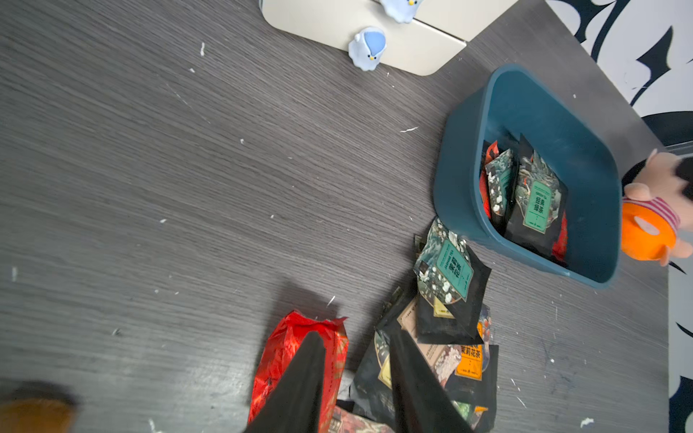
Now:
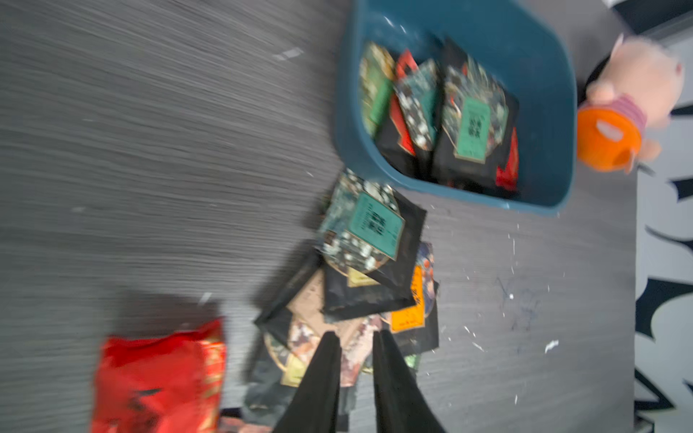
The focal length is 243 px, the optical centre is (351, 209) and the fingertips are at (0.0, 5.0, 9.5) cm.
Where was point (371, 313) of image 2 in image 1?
[449, 343]
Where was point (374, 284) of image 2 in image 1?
[451, 318]
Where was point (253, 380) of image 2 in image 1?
[360, 367]
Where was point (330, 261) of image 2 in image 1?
[421, 291]
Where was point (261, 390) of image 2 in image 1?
[364, 376]
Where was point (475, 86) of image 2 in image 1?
[540, 174]
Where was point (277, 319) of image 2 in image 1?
[390, 327]
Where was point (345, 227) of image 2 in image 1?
[433, 263]
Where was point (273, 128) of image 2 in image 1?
[392, 180]
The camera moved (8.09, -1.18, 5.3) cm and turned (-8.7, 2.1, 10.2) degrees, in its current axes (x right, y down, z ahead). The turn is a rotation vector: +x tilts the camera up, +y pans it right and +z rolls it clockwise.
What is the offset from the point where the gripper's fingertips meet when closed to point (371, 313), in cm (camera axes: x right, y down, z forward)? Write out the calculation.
Match in image 1: (449, 343)
Lens distortion: small
Corrected for the turn = (449, 343) rotated by (8.7, -2.1, -10.2) degrees = (450, 280)
Shift in x = 450 - 371 = 79 px
Pixels from centre = 450 - 351 = 99 px
Depth = (focal length * move right - pixels from centre * move ahead) / shift = (243 * 8.09 - 99 * 5.3) / 79 = (1965.87 - 524.7) / 79 = 1441.17 / 79 = 18.2 cm
Right of the camera: about 1.5 cm
Down from the camera: about 7.3 cm
From the fingertips = (right, down, depth) - fingertips = (1.5, 7.3, 18.2) - (0.0, 5.0, 9.5) = (1.5, 2.3, 8.7) cm
Is that point where the fingertips would close? no
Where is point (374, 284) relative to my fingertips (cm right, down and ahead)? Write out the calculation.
Match in image 1: (451, 318)
Lens distortion: small
Corrected for the turn = (451, 318) rotated by (8.7, -2.1, -10.2) degrees = (450, 258)
Shift in x = 450 - 374 = 76 px
Pixels from centre = 450 - 351 = 99 px
Depth = (focal length * move right - pixels from centre * move ahead) / shift = (243 * 8.09 - 99 * 5.3) / 76 = (1965.87 - 524.7) / 76 = 1441.17 / 76 = 19.0 cm
Right of the camera: about 1.8 cm
Down from the camera: about 5.5 cm
From the fingertips = (right, down, depth) - fingertips = (1.8, 5.5, 19.0) - (0.0, 5.0, 9.5) = (1.8, 0.5, 9.5) cm
Is that point where the fingertips would close? no
